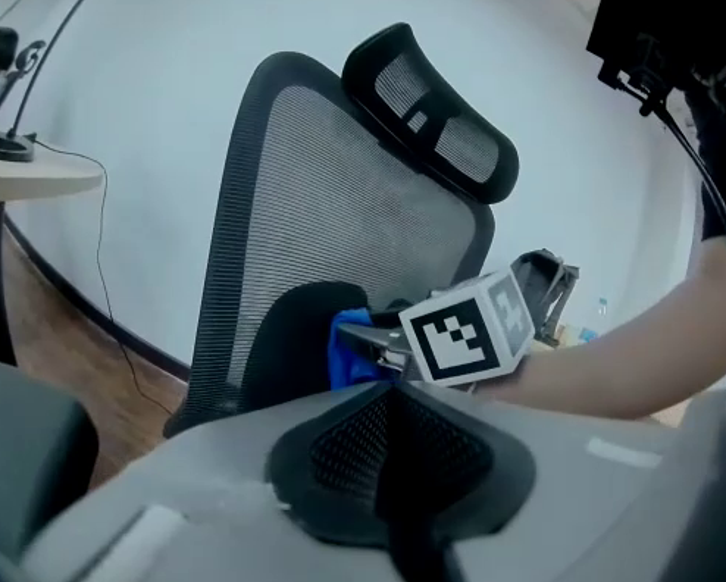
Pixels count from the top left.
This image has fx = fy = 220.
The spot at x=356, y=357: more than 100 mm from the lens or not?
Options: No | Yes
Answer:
Yes
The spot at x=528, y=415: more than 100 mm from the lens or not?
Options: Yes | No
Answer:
No
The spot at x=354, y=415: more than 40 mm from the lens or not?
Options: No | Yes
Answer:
Yes
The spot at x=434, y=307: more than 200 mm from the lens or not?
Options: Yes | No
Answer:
No
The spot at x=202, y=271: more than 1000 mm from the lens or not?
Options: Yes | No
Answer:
No
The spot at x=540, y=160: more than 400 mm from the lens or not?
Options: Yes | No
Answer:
Yes
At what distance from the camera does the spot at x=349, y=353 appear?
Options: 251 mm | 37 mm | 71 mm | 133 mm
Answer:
251 mm
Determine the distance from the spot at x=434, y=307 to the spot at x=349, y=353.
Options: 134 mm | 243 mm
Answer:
134 mm
